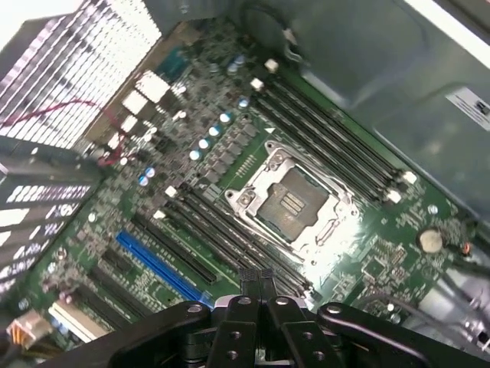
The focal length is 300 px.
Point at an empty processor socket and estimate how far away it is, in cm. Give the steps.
Pixel: (295, 202)
Edges: (255, 172), (332, 235)
Apparent span = √((332 - 255)² + (235 - 172)²) = 99 px
Physical span ≈ 8.7 cm
Distance from the camera = focal length × physical span / apparent span = 300 × 8.7 / 99 = 26.4 cm
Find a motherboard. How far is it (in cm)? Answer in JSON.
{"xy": [229, 161], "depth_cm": 26.1}
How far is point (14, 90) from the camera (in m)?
0.147
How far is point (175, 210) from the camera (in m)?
0.263
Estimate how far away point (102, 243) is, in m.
0.269
